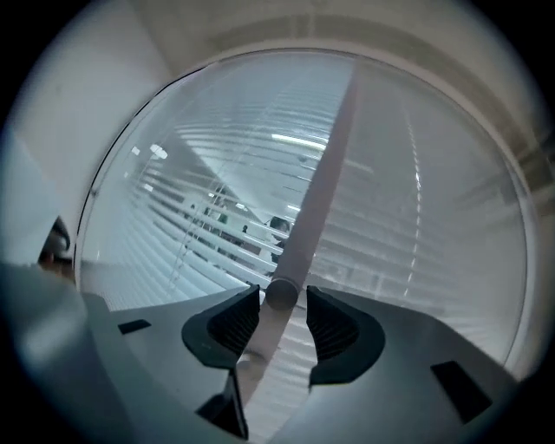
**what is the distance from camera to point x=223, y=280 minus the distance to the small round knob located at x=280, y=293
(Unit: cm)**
3.1 centimetres

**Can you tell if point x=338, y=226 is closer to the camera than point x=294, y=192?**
yes

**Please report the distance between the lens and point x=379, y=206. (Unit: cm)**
13.5 centimetres

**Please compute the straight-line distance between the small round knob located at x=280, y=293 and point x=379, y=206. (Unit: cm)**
14.8 centimetres

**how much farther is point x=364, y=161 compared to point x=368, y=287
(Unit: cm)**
3.7 centimetres

